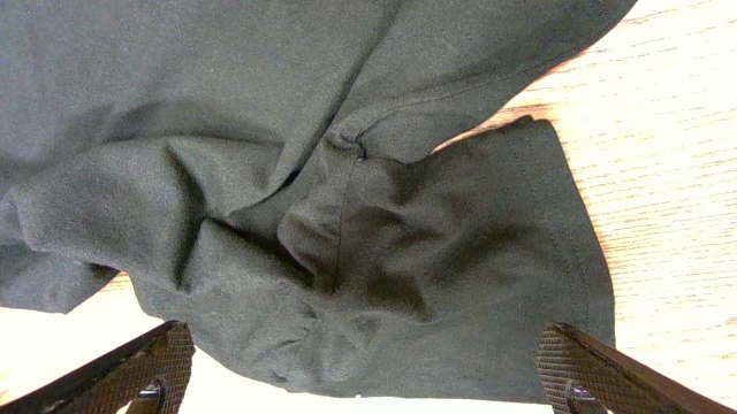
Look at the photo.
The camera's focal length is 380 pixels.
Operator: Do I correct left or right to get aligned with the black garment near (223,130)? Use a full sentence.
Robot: Relative to the end effector, the black garment near (223,130) falls on the left.
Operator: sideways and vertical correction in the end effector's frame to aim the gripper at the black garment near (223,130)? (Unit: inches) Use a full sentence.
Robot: The sideways and vertical offset from the gripper's axis to the black garment near (223,130) is 3.0 inches left and 1.0 inches up.
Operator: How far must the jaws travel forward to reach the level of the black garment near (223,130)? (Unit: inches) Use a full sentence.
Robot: The along-axis distance from the fingertips to the black garment near (223,130) works out to 4.9 inches.
